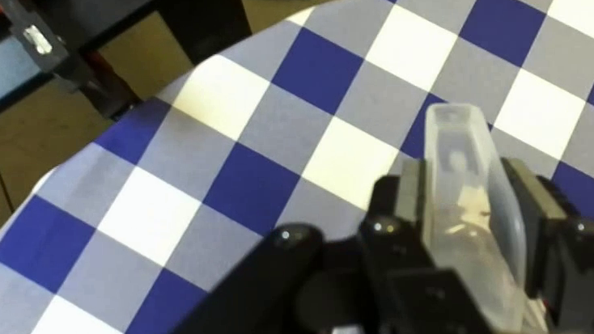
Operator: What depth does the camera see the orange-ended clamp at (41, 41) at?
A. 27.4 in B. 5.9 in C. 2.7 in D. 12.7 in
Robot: D
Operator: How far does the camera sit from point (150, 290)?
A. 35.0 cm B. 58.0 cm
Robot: A
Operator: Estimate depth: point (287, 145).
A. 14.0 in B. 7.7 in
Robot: A
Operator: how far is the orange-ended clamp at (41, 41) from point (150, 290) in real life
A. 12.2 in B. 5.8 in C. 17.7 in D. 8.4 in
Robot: B
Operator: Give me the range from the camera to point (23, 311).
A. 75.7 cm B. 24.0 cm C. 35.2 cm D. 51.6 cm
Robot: C
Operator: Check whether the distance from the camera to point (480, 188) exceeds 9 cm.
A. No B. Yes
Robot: B
